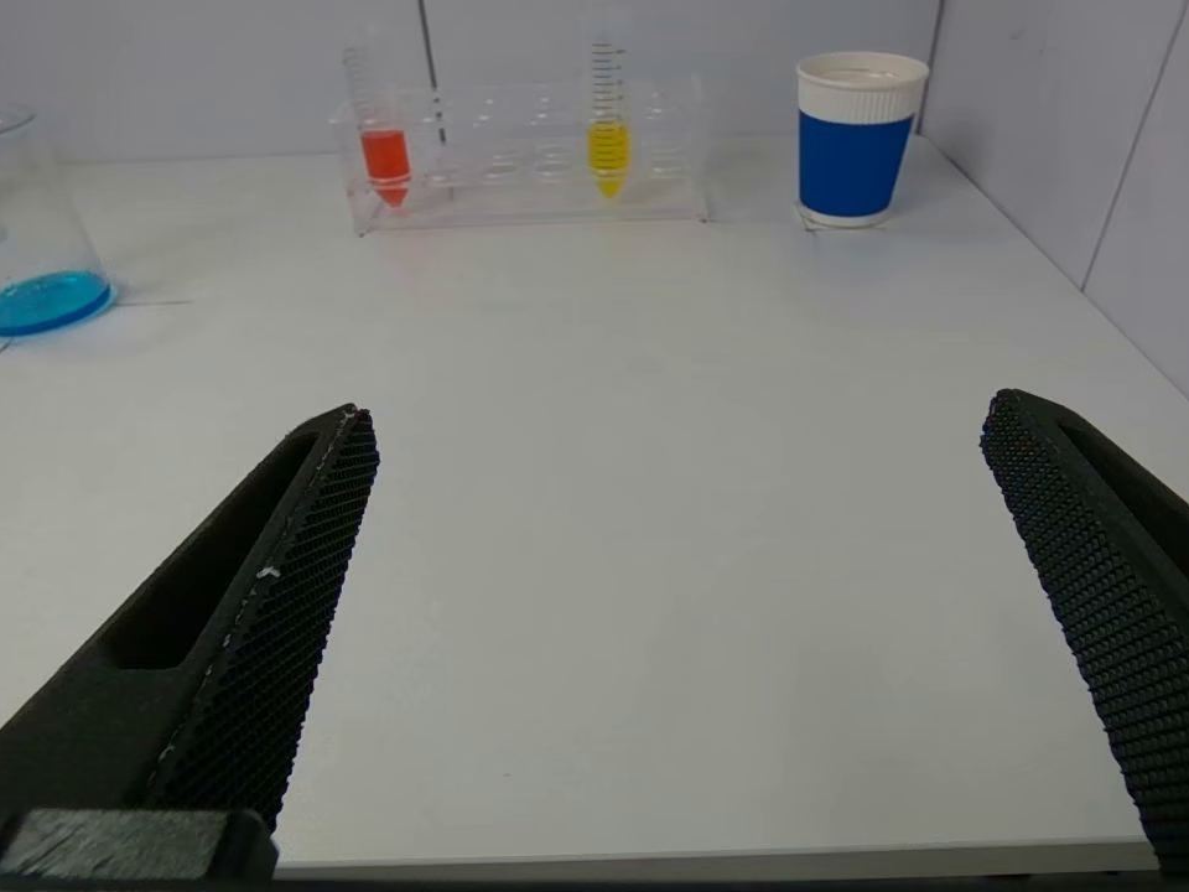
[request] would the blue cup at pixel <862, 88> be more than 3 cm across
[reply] Yes
